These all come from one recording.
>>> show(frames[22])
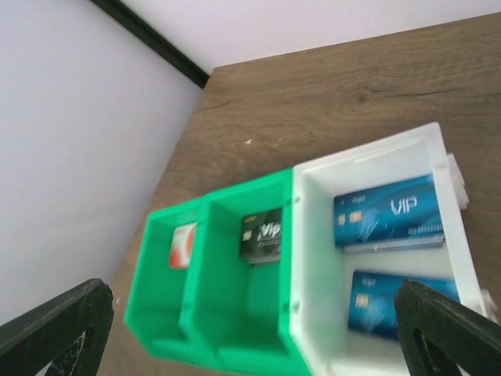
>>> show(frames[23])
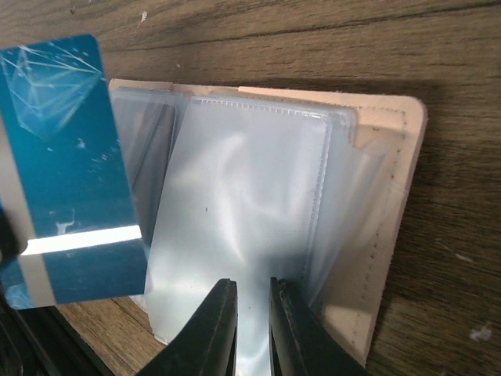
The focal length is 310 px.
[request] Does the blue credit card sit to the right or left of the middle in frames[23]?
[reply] Left
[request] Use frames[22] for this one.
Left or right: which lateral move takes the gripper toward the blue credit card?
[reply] Right
